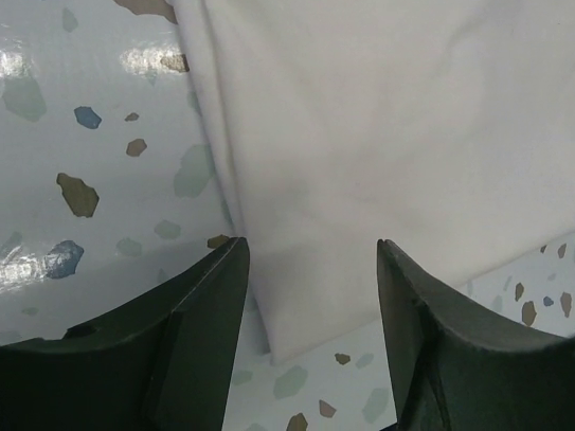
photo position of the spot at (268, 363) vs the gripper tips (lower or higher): Lower
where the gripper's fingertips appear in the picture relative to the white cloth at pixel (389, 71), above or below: Below
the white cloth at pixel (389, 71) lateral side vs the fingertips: Right
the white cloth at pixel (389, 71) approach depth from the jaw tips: 10.7 centimetres
